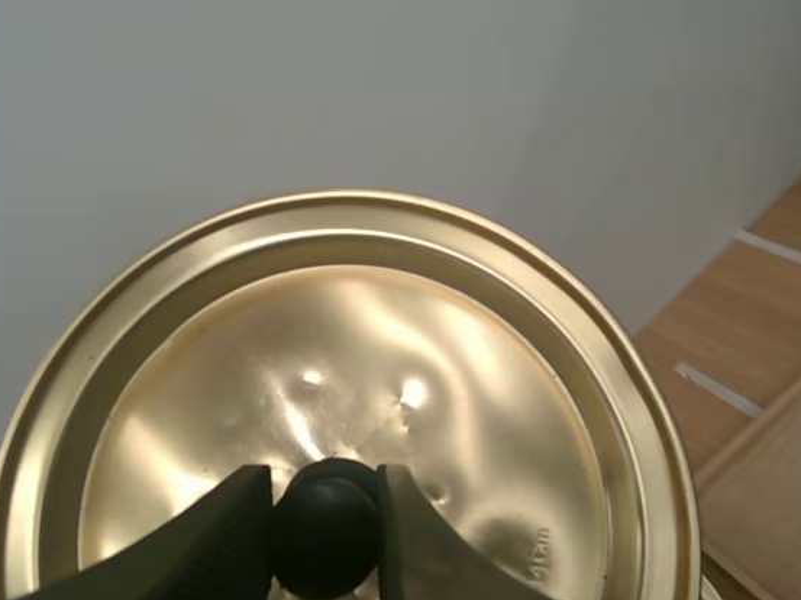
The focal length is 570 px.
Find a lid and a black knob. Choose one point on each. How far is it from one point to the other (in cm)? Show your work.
Lid: at (377, 329), depth ~ 14.9 cm
Black knob: at (325, 542), depth ~ 11.4 cm
Gap across the image ~ 4.5 cm
Depth gap = 14.9 - 11.4 = 3.5 cm
Total distance = sqrt(gap across the image**2 + depth gap**2) = sqrt(4.5**2 + 3.5**2) = 5.7 cm
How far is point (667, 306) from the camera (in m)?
0.593
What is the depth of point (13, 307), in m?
0.276
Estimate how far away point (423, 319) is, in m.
0.149
